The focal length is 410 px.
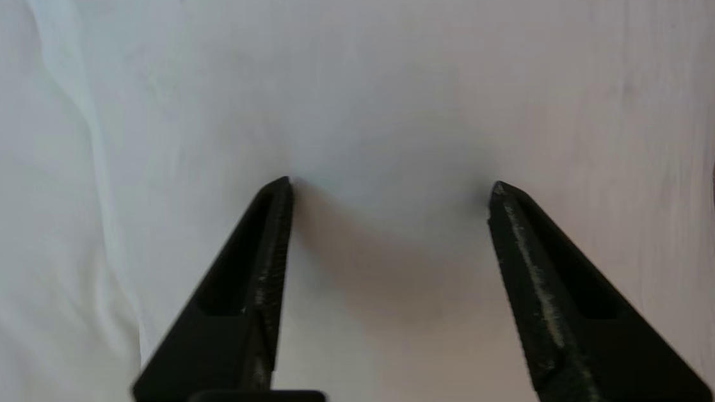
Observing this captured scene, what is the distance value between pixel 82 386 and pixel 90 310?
0.145 feet

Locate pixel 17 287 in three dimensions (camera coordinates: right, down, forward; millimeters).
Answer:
(-180, 46, 217)

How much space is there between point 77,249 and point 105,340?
0.181 ft

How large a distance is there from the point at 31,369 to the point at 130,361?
0.047m

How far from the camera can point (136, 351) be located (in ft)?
0.797

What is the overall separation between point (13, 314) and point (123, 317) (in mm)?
51

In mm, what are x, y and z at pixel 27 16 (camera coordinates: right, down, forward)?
(-169, -94, 214)

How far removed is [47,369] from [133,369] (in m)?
0.042

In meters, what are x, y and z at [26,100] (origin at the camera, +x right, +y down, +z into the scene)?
(-0.171, -0.052, 0.215)

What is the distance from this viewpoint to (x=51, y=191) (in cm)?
22.1

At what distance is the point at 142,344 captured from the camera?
9.41 inches

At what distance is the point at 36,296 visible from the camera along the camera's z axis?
22.1 cm

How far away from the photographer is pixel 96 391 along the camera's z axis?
0.774 ft

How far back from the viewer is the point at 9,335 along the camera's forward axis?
21.6 centimetres

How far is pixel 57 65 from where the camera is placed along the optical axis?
0.219m

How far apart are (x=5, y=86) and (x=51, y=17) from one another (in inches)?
1.66

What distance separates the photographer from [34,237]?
21.9 centimetres

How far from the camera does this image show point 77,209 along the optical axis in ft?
0.744
